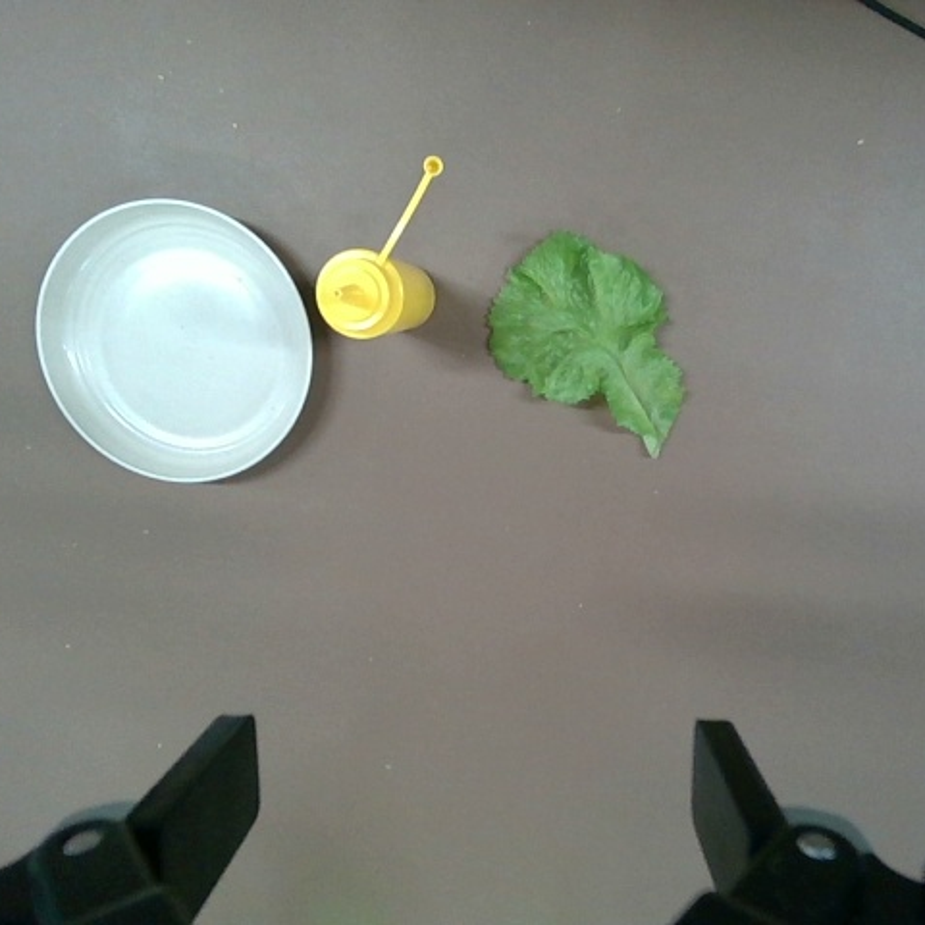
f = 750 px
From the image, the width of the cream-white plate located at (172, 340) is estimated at 199 mm.
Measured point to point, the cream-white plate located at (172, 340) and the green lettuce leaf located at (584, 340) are 300 mm apart.
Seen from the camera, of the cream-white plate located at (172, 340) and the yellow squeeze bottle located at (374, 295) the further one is the cream-white plate.
